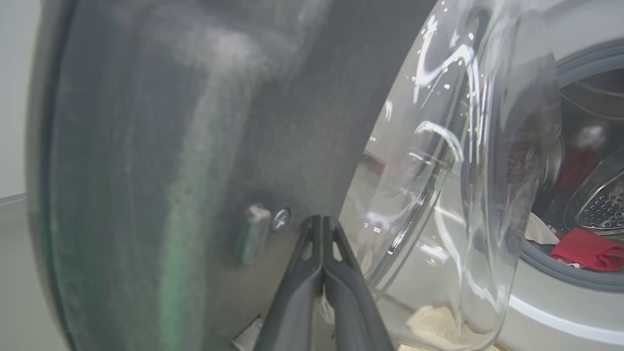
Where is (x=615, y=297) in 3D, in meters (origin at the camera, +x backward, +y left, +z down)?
(-0.353, -0.428, 0.170)

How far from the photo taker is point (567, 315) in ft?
1.277

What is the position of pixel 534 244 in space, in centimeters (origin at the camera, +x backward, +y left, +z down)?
(-41.6, -34.9, 10.7)

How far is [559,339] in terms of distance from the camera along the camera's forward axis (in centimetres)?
39.6

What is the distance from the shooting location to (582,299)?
37.7cm

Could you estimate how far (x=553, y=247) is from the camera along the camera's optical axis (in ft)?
1.340

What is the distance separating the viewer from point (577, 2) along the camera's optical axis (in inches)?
12.32

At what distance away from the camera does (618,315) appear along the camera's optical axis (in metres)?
0.351

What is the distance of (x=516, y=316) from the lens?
0.432 metres

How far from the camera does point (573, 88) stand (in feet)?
1.163

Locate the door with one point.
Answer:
(180, 118)
